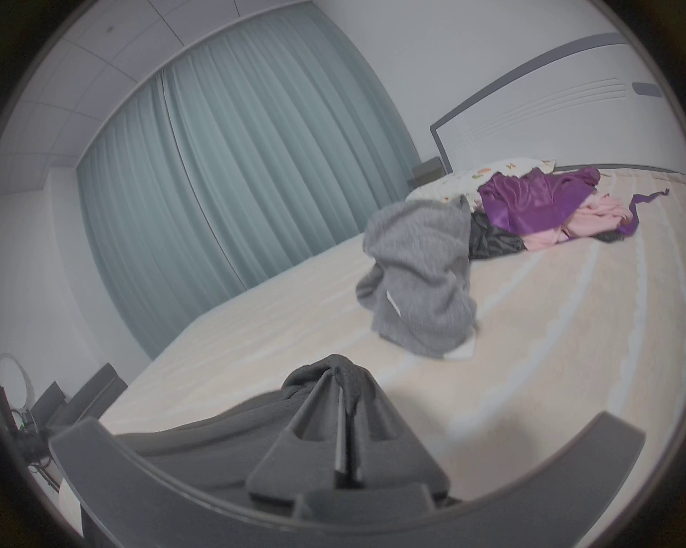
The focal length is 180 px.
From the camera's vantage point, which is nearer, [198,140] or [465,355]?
[465,355]

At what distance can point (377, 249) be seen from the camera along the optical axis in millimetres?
224

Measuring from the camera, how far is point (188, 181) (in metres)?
1.071

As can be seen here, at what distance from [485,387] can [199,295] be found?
5.820ft

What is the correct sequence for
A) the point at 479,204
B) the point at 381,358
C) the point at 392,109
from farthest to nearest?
the point at 392,109 > the point at 479,204 > the point at 381,358

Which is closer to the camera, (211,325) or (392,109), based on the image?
(211,325)

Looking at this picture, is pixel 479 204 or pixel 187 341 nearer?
pixel 479 204

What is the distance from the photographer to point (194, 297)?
1303 mm

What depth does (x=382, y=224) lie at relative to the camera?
24.3 cm

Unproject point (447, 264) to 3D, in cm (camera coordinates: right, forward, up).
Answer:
(10.6, 17.0, 1.0)

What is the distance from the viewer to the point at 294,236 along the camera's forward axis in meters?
1.298

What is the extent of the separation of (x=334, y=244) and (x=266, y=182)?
67.0 cm

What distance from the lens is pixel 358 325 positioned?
0.246 m

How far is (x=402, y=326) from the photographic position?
0.158 m

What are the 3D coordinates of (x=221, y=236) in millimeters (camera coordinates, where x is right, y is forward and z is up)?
(-904, 1219, 282)

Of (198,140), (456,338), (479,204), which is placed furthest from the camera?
(198,140)

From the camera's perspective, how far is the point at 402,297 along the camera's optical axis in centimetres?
16.1

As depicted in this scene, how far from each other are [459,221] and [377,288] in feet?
0.522

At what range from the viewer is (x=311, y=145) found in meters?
1.148

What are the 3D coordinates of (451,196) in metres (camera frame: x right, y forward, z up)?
(0.422, 0.617, 0.302)

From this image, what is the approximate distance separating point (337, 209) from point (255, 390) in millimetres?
1258

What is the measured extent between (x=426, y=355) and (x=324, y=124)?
5.008 feet

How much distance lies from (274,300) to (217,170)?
4.016 feet
